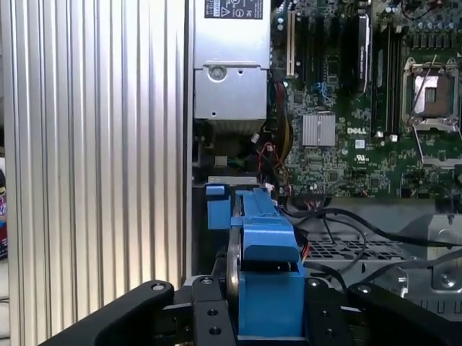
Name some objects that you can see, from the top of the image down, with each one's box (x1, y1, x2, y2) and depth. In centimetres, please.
green motherboard: [277, 0, 462, 198]; 38.3 cm
black cable: [261, 155, 280, 191]; 34.6 cm
black cable: [323, 218, 367, 275]; 32.0 cm
black cable: [362, 249, 462, 283]; 28.2 cm
black cable: [303, 262, 347, 294]; 31.6 cm

